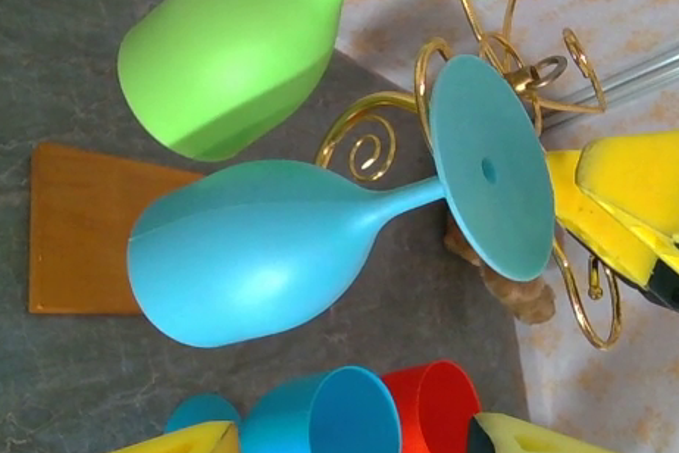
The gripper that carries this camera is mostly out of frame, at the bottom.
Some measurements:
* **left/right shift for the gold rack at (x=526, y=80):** 3.1 inches to the right
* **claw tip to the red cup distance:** 15.0 inches
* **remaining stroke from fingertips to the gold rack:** 8.1 inches
